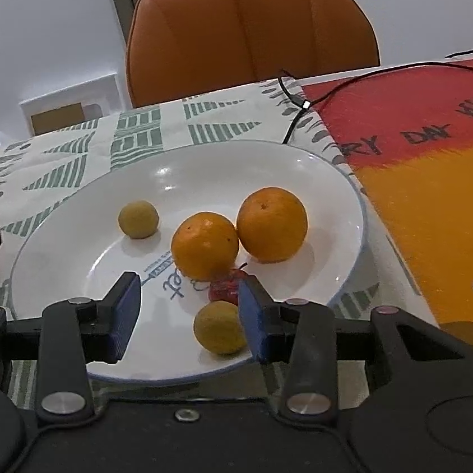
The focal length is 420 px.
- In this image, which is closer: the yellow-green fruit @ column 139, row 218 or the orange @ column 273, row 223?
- the orange
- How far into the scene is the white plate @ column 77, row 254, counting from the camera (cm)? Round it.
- 27 cm
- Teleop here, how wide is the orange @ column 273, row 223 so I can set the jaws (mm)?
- 40 mm
